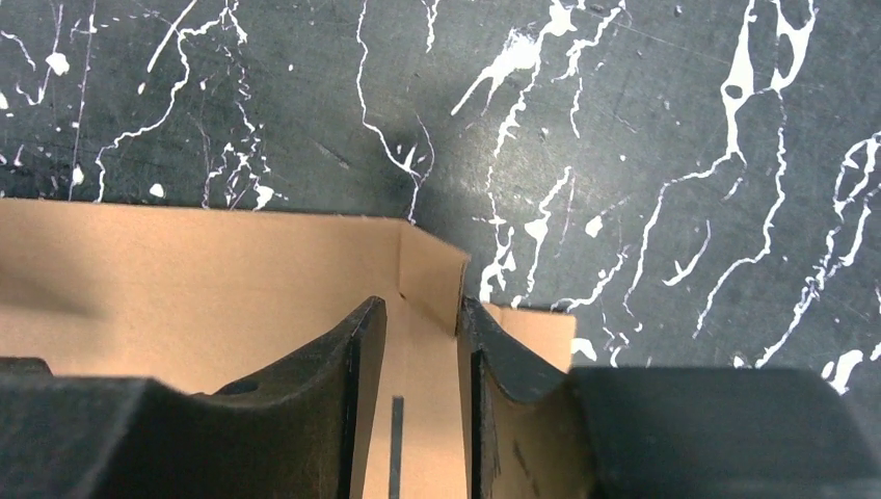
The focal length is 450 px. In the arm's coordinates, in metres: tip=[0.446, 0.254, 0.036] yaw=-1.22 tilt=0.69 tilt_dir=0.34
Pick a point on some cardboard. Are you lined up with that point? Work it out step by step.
Cardboard: at (176, 295)
Going straight down, the gripper lands at: (418, 298)
Gap right in the picture: about -0.089 m
Gap up in the picture: about 0.001 m
Picture right, in the arm's axes = (cos(yaw), sin(yaw)) = (cos(-1.22), sin(-1.22)) = (0.344, -0.939)
Picture up, in the arm's axes = (-sin(yaw), cos(yaw)) = (0.939, 0.344)
Move = gap right * picture right + gap up * picture up = -0.089 * (0.344, -0.939) + 0.001 * (0.939, 0.344) = (-0.030, 0.084) m
Goal = tip + move = (0.446, 0.254) + (-0.030, 0.084) = (0.416, 0.338) m
Distance to move = sqrt((-0.030)^2 + 0.084^2) = 0.089 m
Lined up (within 0.02 m)? 0.089 >= 0.02, so no
